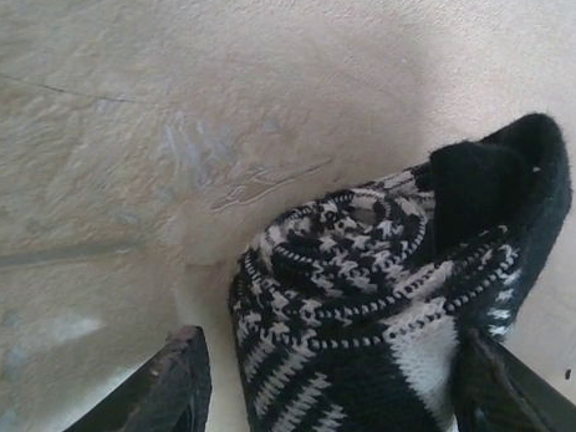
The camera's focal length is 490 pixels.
Between the surface at (492, 196) and the surface at (455, 77), the one that lies farther from the camera is the surface at (455, 77).
From the lens, the surface at (111, 254) is about 9.4 cm away.
A string stretched from the black sock located at (387, 309) to the surface at (455, 77) would measure 8.4 cm.
Looking through the camera, the black sock located at (387, 309) is about 7.9 cm away.
